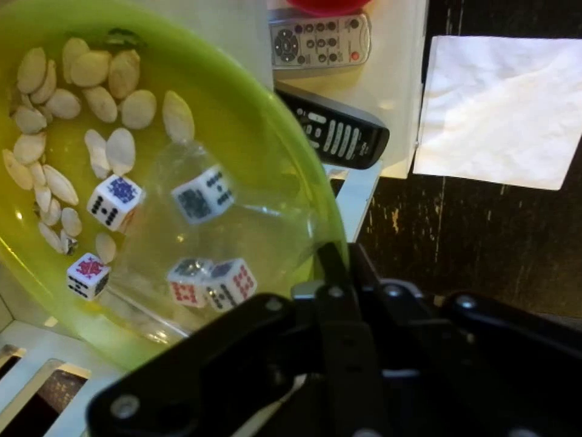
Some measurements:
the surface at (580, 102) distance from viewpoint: 48.0 centimetres.
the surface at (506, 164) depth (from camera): 53.6 centimetres.
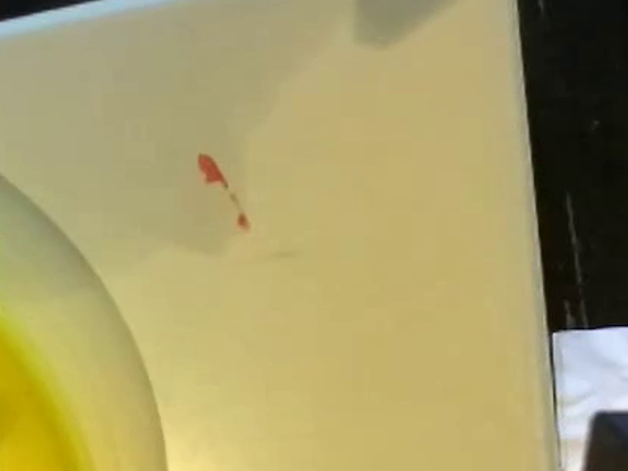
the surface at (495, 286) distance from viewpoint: 24.7 centimetres.
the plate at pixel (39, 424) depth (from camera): 26.5 centimetres.
